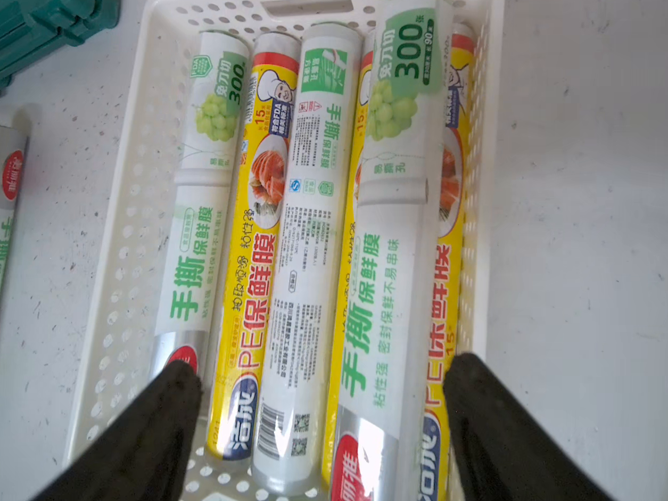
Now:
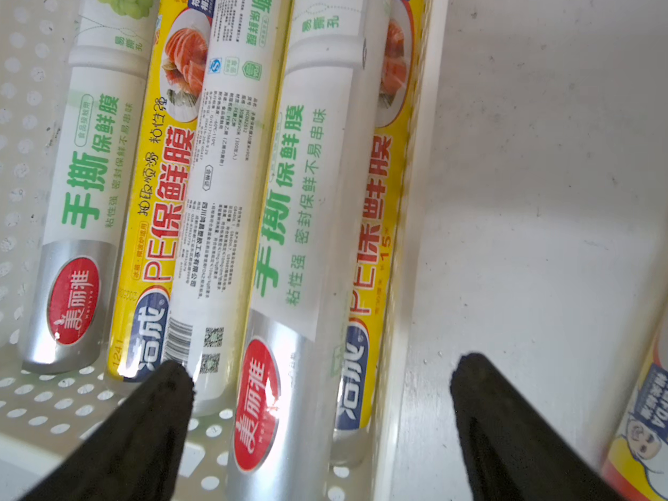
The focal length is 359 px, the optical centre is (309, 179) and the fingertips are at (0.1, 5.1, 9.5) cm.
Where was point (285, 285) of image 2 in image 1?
[371, 388]
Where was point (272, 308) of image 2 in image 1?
[361, 408]
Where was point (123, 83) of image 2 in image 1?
[215, 195]
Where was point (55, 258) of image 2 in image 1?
[164, 347]
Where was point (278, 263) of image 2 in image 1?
[364, 369]
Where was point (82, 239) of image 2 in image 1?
[185, 330]
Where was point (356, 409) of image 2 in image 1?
[432, 495]
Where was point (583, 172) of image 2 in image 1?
[629, 268]
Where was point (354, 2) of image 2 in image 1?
[416, 151]
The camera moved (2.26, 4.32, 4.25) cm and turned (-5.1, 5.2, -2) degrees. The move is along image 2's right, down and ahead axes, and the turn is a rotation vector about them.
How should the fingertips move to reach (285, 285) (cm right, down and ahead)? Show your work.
Match in image 1: (371, 388)
Lens distortion: small, but non-square pixels can throw off triangulation
Estimated depth ≈ 15.8 cm
Right of the camera ≈ -1.1 cm
Down from the camera ≈ 4.3 cm
Offset = (right, down, depth) - fingertips = (-1.1, 4.3, 15.8) - (0.1, 5.1, 9.5) = (-1.2, -0.8, 6.3) cm
Between the fingers? no
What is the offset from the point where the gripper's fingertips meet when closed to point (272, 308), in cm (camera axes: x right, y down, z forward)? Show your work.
Match in image 1: (361, 408)
Lens distortion: small, but non-square pixels can throw off triangulation
Estimated depth ≈ 15.9 cm
Right of the camera ≈ -1.7 cm
Down from the camera ≈ 5.3 cm
Offset = (right, down, depth) - fingertips = (-1.7, 5.3, 15.9) - (0.1, 5.1, 9.5) = (-1.8, 0.2, 6.4) cm
Between the fingers? no
